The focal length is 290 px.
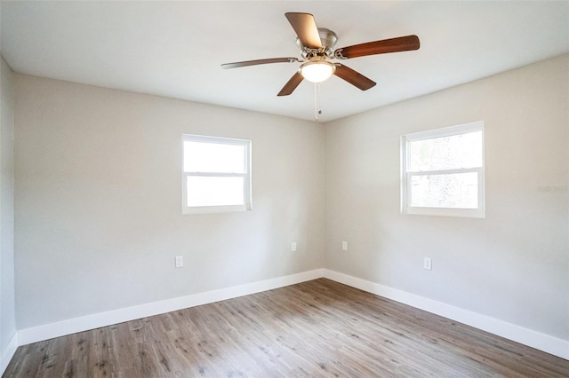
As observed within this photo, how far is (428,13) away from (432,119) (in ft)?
5.53

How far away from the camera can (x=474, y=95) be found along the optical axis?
2.91 meters

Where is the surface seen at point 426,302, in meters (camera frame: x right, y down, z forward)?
(1.62, 1.29, 3.29)

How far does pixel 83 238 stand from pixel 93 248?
14 cm

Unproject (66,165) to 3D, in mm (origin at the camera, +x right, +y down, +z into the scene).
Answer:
(-2135, -231, 2822)

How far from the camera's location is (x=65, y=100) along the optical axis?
2822 millimetres

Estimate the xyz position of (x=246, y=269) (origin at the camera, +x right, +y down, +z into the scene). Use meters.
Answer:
(-0.51, 1.09, 3.90)

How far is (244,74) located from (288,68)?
429 millimetres

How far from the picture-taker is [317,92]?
10.6 feet

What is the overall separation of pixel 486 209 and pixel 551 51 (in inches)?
55.9

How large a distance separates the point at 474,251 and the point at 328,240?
6.86 ft

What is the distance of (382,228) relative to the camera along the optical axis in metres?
3.78

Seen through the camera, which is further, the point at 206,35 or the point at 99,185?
the point at 99,185

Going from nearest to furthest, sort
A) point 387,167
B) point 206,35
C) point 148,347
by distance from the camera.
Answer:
point 206,35 → point 148,347 → point 387,167

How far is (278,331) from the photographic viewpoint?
2826mm

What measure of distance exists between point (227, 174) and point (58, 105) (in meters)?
1.87

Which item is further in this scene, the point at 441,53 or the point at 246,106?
the point at 246,106

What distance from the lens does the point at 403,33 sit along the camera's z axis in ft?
6.64

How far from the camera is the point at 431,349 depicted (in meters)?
2.48

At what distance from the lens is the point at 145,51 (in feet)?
7.43

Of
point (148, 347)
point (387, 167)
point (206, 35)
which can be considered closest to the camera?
point (206, 35)

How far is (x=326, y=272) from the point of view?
4590mm

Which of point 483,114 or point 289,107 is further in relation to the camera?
point 289,107
